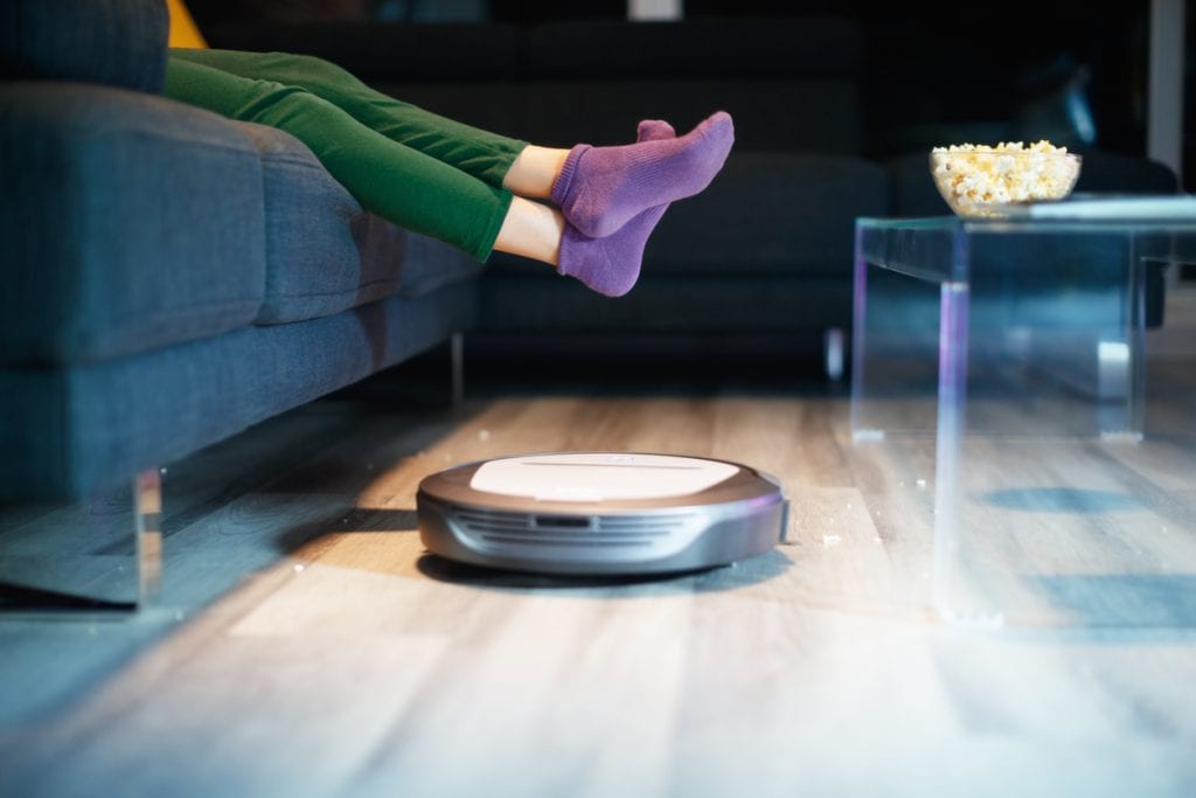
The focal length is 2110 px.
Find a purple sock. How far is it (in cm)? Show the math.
Position in the image: (640, 177)
Opposite edges: (556, 205), (734, 138)
Apparent size = sqrt((734 - 556)^2 + (205 - 138)^2) = 190 px
Physical size: about 20.8 cm
Depth = focal length * physical size / apparent size = 2110 * 20.8 / 190 = 231.0 cm
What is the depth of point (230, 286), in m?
1.998
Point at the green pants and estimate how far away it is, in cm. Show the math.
Position in the image: (362, 139)
Opposite edges: (172, 49), (506, 207)
Apparent size = sqrt((506 - 172)^2 + (207 - 49)^2) = 369 px
Physical size: about 39.9 cm
Depth = focal length * physical size / apparent size = 2110 * 39.9 / 369 = 228.2 cm
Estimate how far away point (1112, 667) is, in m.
1.880
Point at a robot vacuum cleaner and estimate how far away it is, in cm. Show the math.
Position in the image: (599, 513)
Opposite edges: (416, 513), (786, 513)
Apparent size = 786 - 416 = 370 px
Physical size: about 36.9 cm
Depth = focal length * physical size / apparent size = 2110 * 36.9 / 370 = 210.4 cm
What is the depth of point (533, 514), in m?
2.069
